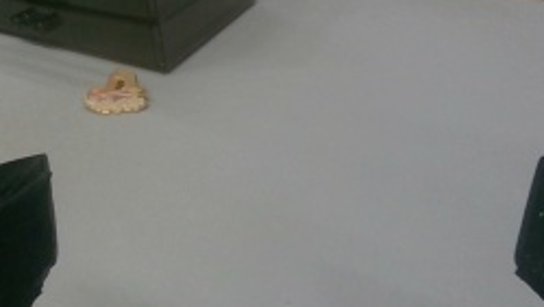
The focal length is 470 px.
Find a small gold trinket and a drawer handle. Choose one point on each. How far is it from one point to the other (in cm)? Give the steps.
Small gold trinket: pixel (120, 99), depth ~ 28.2 cm
Drawer handle: pixel (40, 20), depth ~ 34.3 cm
Gap across the image ~ 9.7 cm
Depth gap = 34.3 - 28.2 = 6.1 cm
Total distance = sqrt(gap across the image**2 + depth gap**2) = sqrt(9.7**2 + 6.1**2) = 11.5 cm
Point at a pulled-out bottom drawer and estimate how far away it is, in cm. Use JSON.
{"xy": [151, 44], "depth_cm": 30.3}
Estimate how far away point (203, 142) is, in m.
0.26
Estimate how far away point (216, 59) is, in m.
0.33
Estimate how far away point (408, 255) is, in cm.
19.1
